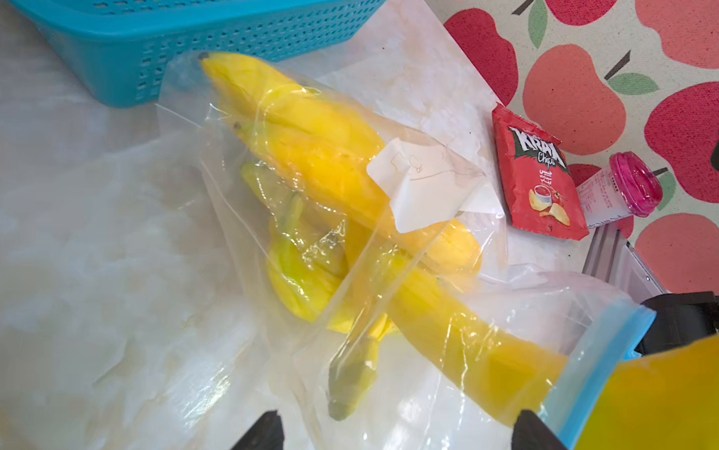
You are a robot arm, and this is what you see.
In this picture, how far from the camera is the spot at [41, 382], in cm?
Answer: 20.4 cm
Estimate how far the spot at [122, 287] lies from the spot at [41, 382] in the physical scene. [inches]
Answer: 2.3 in
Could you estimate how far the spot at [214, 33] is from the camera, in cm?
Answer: 25.1 cm
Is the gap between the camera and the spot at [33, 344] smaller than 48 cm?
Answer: yes
